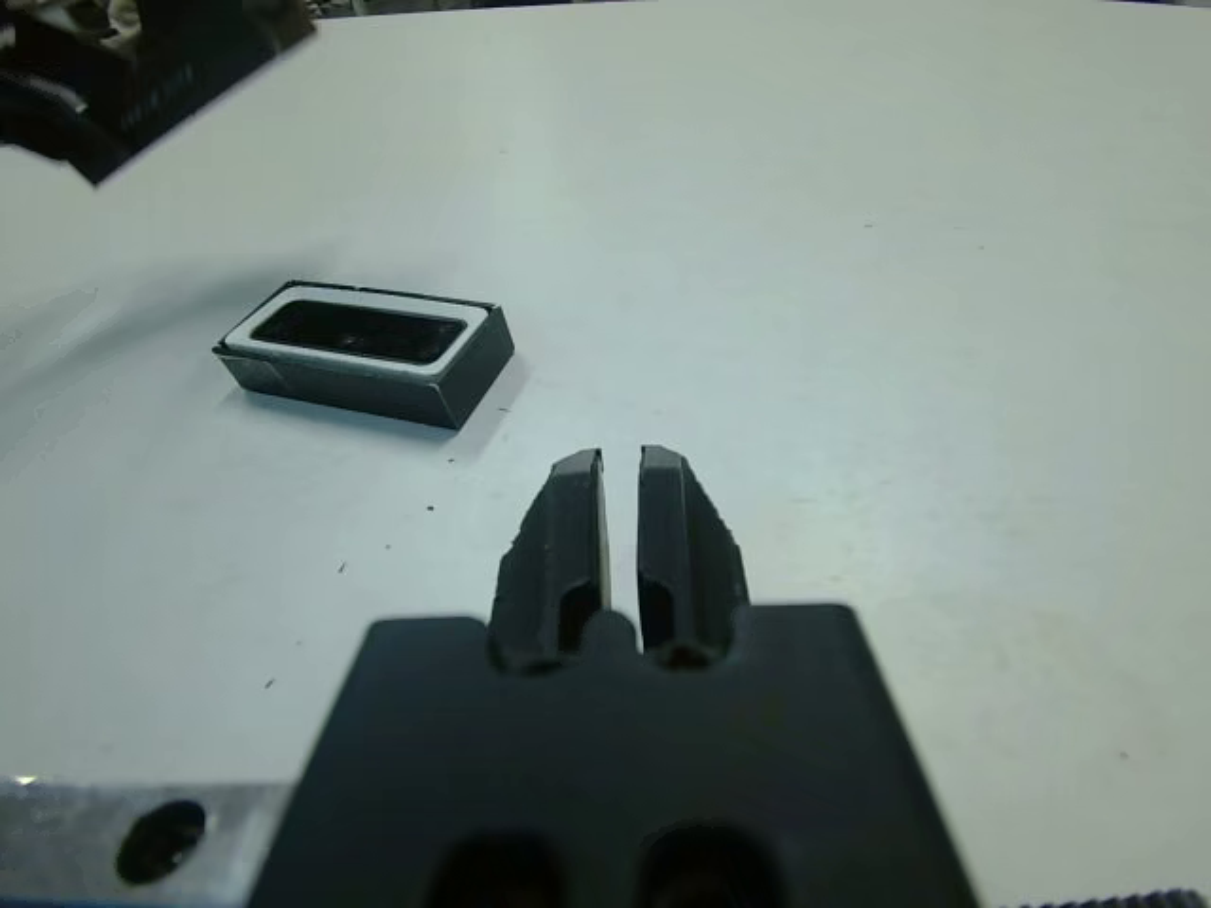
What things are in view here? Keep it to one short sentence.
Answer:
A two-jawed gripper, a white-rimmed dark box, a pale tabletop, a blurry dark object at the top left and a metal strip with a hole.
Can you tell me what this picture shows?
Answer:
A dark gripper with two jaws points across a pale tabletop, where a small dark rectangular box with a white-rimmed top sits to the left.
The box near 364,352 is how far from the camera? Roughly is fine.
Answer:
About 206 millimetres
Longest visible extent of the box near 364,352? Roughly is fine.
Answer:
About 109 millimetres
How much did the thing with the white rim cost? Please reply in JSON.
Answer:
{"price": null, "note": "The photo doesn't show what it cost."}
